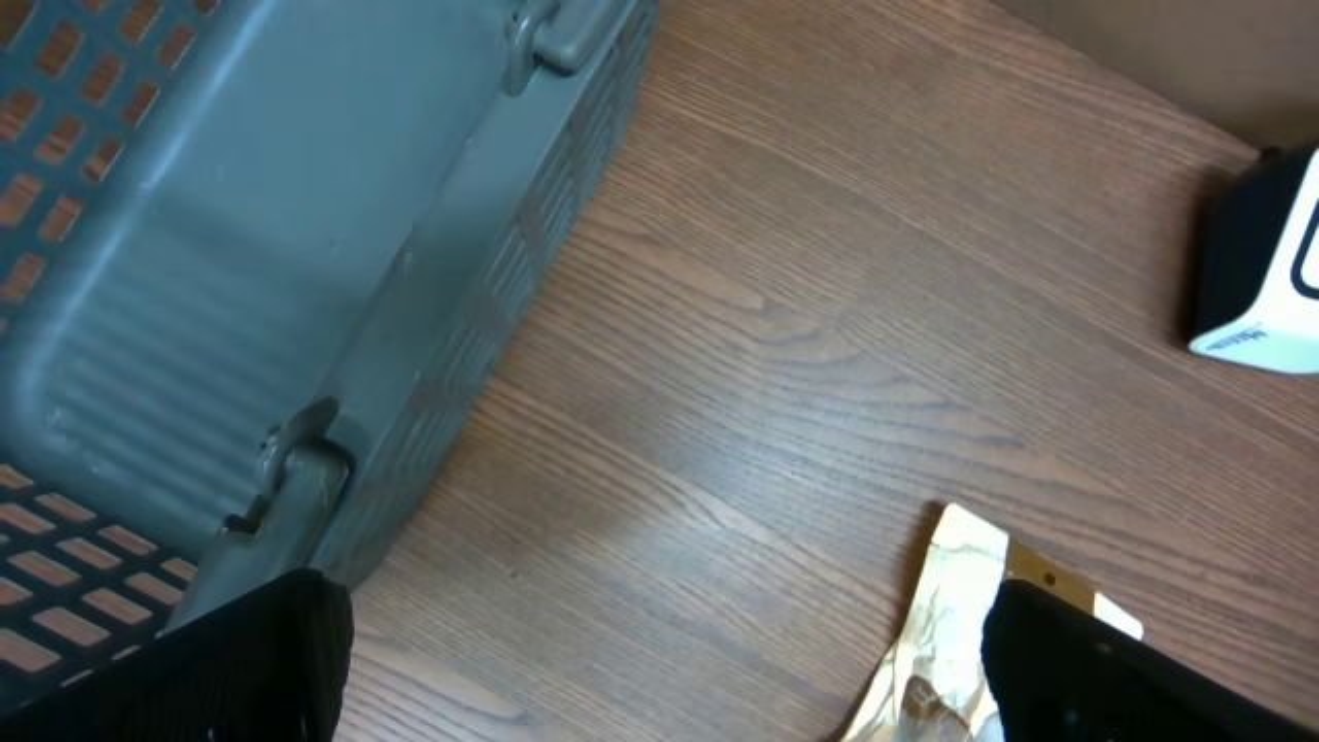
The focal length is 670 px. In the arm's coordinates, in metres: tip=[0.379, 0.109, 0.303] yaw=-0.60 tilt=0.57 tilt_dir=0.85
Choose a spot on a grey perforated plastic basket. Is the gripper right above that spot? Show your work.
Grey perforated plastic basket: at (299, 167)
Where the gripper would land: (618, 483)
Offset right in the picture ≈ -0.191 m
Offset up in the picture ≈ 0.183 m
Picture right, in the arm's axes = (cos(yaw), sin(yaw)) = (cos(-0.60), sin(-0.60)) = (0.825, -0.565)
Picture up, in the arm's axes = (-sin(yaw), cos(yaw)) = (0.565, 0.825)
Move = offset right · picture right + offset up · picture up = -0.191 · (0.825, -0.565) + 0.183 · (0.565, 0.825) = (-0.054, 0.259) m
Goal = tip + move = (0.379, 0.109) + (-0.054, 0.259) = (0.325, 0.368) m
Length of the move = √((-0.054)² + 0.259²) = 0.265 m
Lined up (within 0.02 m)? 0.265 ≥ 0.02, so no
